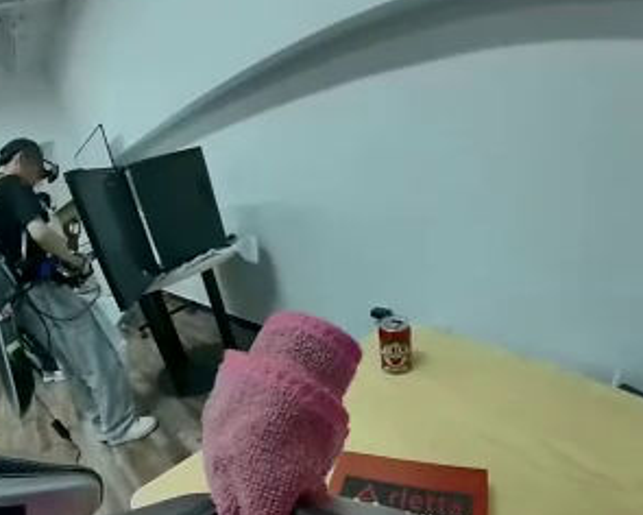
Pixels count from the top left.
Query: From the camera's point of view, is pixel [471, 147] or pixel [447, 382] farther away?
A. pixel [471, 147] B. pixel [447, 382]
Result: A
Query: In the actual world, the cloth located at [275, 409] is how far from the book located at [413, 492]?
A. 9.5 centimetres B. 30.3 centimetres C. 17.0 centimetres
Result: B
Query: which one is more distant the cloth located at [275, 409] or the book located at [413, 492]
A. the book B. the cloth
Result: A
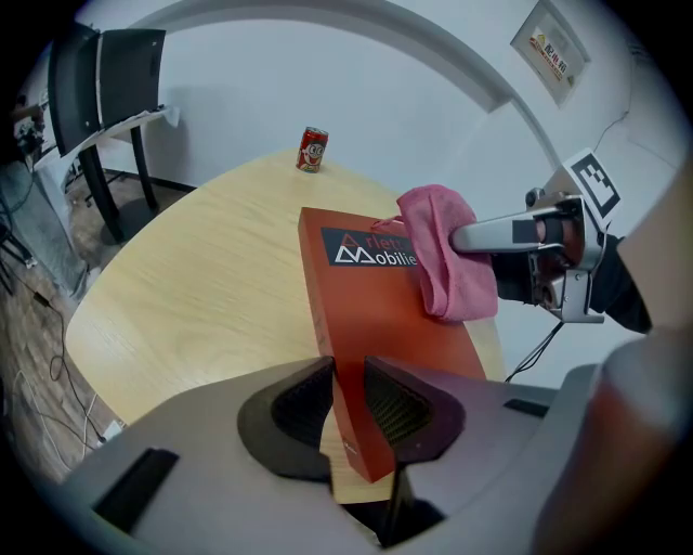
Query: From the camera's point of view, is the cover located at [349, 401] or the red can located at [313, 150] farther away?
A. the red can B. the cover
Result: A
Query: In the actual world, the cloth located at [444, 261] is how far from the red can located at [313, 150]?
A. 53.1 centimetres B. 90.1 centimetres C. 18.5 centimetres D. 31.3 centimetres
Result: D
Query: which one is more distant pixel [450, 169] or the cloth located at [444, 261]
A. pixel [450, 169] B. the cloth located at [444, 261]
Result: A
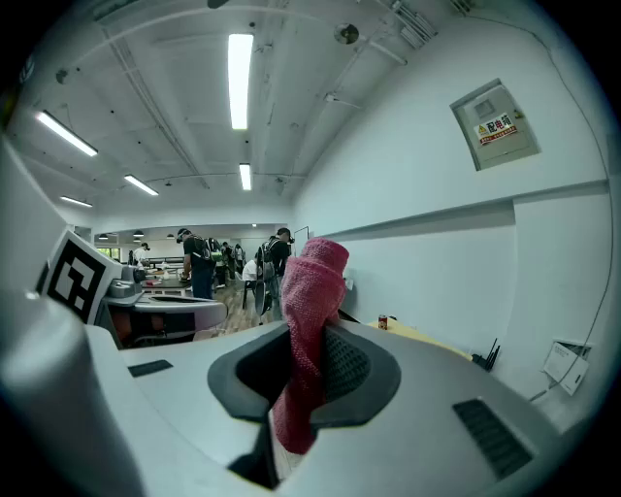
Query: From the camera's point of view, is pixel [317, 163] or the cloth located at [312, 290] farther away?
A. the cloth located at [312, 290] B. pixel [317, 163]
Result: B
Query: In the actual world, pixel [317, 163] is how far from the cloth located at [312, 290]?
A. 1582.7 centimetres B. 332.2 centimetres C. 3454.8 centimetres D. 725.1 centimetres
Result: B
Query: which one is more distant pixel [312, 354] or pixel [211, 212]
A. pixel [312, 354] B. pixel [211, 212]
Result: B
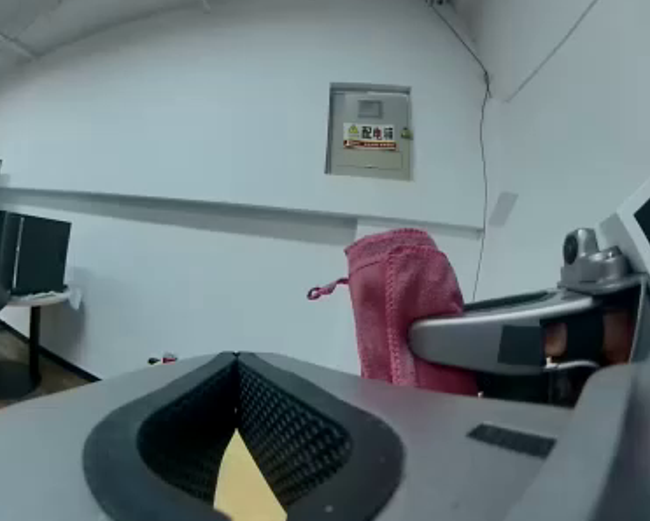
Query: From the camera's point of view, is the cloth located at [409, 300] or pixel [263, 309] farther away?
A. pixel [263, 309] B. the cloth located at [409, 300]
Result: A
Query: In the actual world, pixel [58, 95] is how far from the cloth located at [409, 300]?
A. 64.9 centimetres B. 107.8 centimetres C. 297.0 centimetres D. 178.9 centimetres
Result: C
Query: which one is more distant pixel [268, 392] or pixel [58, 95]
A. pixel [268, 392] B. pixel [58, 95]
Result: B
